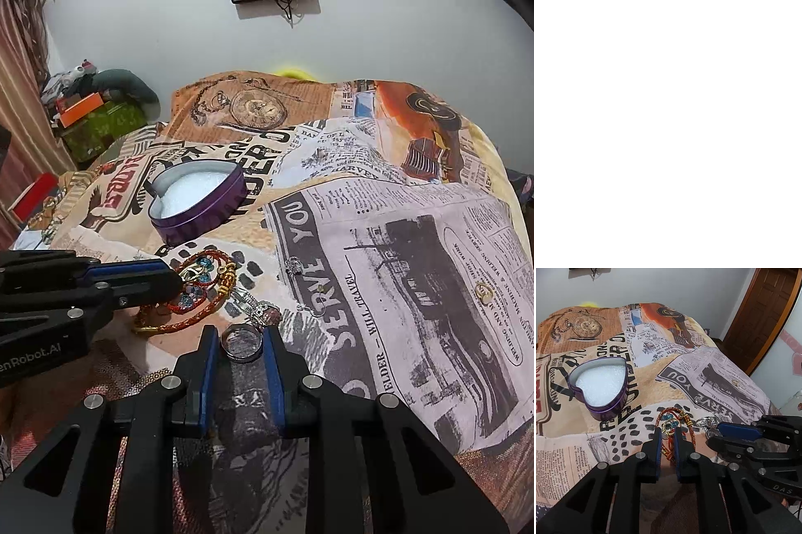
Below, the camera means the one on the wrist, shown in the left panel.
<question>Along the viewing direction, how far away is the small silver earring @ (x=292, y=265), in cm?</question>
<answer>~16.2 centimeters</answer>
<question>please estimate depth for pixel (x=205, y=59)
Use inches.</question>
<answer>~41.6 inches</answer>
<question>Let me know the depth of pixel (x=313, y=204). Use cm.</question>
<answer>~18.4 centimeters</answer>
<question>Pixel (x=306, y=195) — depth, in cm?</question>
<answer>~19.5 centimeters</answer>
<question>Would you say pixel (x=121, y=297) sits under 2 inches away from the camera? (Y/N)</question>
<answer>N</answer>
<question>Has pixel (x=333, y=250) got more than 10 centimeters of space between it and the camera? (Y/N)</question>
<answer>Y</answer>
